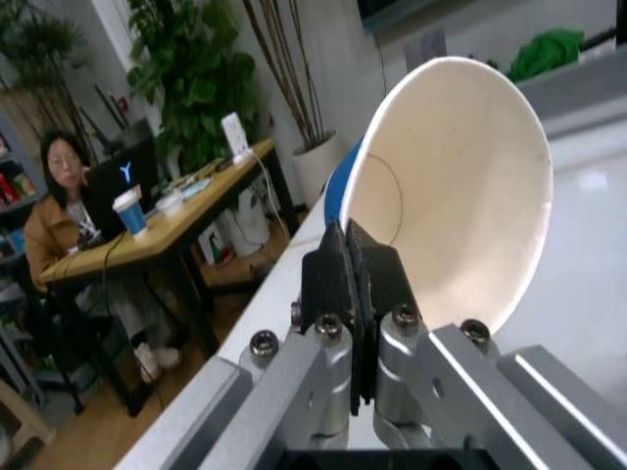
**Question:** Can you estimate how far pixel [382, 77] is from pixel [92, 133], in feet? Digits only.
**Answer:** 8.9

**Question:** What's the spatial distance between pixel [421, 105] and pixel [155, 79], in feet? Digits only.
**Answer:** 8.3

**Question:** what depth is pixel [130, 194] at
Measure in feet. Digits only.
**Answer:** 3.8

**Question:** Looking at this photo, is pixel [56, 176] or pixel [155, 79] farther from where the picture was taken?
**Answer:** pixel [155, 79]

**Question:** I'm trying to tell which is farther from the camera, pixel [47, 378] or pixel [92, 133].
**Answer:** pixel [92, 133]

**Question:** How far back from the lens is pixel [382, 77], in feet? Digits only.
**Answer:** 7.4

